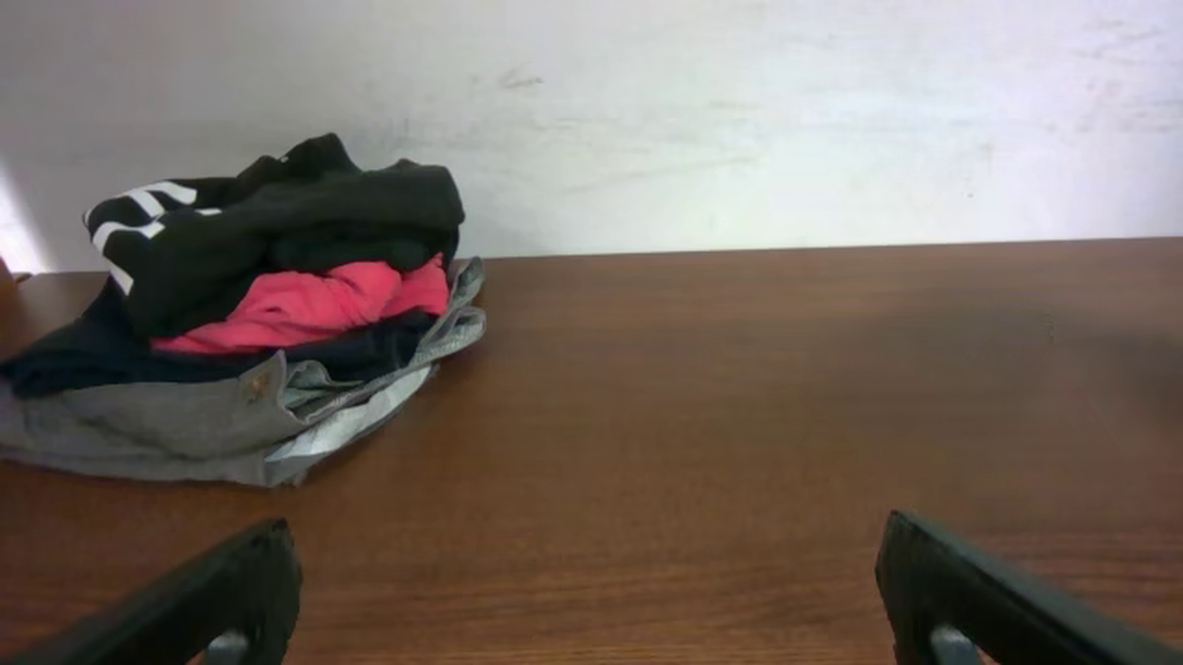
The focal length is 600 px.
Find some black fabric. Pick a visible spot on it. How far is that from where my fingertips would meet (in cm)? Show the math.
Where the fingertips would meet: at (587, 546), depth: about 9.5 cm
Black fabric: at (305, 215), depth: about 37.0 cm
Ahead = object depth - fingertip depth = 37.0 - 9.5 = 27.5 cm
Right of the fingertips: about -17.7 cm
Down from the fingertips: about -10.7 cm
Distance = sqrt(ahead^2 + right^2 + down^2) = sqrt(27.5^2 + (-17.7)^2 + (-10.7)^2) = 34.4 cm
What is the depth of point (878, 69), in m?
0.543
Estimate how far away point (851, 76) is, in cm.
54.5
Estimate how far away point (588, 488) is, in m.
0.338
